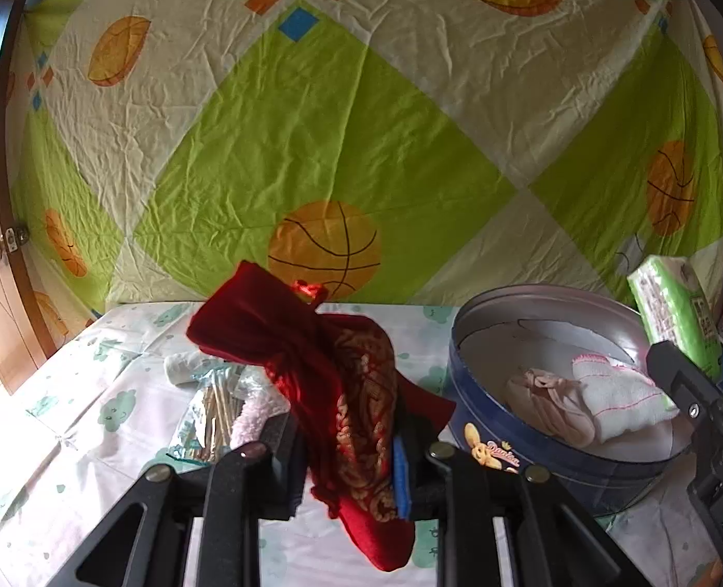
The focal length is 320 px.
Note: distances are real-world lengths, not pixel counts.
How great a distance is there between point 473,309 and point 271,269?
0.263 metres

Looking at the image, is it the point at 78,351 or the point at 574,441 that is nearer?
the point at 574,441

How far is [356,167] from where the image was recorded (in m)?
0.340

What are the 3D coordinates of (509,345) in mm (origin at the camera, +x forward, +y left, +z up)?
(340, -174, -59)

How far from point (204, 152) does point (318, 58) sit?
0.596 feet

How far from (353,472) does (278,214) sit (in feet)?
1.120

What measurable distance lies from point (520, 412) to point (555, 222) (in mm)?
282

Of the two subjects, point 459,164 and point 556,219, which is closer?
point 459,164

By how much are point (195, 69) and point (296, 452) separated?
43.8cm

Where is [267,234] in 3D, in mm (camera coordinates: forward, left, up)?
(389, 119, 76)

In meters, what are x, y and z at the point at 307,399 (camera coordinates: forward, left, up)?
(0.091, 0.016, -0.032)

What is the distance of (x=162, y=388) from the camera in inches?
11.53

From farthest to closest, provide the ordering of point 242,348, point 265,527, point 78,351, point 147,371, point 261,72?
point 78,351 > point 147,371 > point 261,72 > point 265,527 > point 242,348

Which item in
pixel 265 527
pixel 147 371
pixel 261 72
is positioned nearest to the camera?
pixel 265 527

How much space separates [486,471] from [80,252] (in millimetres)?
704

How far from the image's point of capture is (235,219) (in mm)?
379

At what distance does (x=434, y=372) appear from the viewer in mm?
318

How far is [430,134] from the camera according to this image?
1.035ft

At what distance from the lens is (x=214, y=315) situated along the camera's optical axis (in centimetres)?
9.0

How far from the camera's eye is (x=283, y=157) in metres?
0.340

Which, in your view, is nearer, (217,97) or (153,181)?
(217,97)

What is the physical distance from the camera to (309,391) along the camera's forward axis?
9.2cm

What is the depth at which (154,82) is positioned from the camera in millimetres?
292
